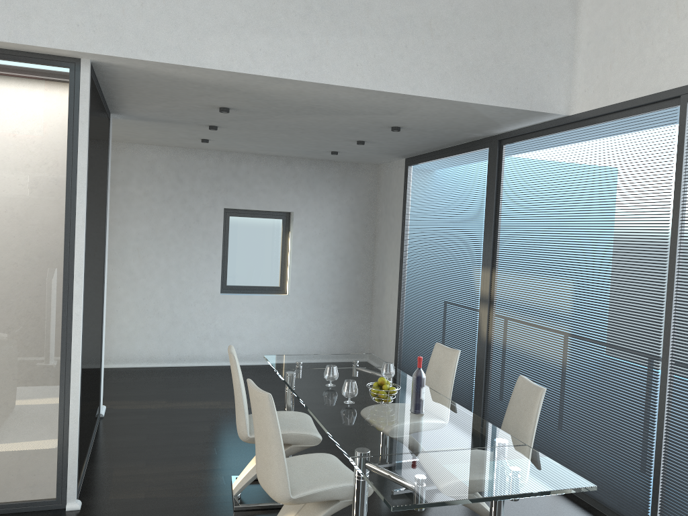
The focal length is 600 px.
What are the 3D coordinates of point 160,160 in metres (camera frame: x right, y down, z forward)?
(-2.22, -1.19, 7.23)

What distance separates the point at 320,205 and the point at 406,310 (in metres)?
1.87

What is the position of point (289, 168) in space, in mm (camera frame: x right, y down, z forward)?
(-701, -1154, 7723)

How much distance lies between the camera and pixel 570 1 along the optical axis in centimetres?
433

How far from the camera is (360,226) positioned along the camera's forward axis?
8.06m

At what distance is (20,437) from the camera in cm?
352

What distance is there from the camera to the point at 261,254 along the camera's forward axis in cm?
788

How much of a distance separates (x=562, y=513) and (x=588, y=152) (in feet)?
8.06

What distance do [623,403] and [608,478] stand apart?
1.72 feet

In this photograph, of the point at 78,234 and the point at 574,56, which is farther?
the point at 574,56

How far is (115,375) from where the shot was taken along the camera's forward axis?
680 centimetres

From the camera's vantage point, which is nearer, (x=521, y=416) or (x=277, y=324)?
(x=521, y=416)

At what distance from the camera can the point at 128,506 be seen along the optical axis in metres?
3.68

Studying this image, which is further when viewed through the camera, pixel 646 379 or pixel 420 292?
pixel 420 292

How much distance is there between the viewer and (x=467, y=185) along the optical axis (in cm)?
580

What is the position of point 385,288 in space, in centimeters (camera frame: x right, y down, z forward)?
(53, 40, 770)

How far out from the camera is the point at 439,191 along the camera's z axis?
6.38 meters

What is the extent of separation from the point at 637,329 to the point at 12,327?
379 cm

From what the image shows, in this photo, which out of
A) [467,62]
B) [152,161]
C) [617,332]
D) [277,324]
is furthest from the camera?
[277,324]

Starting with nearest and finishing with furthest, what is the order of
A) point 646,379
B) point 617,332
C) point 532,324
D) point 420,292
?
point 646,379 < point 617,332 < point 532,324 < point 420,292

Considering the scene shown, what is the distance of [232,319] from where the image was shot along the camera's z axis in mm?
7598

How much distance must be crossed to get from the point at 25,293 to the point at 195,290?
13.0ft

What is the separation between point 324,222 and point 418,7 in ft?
13.7
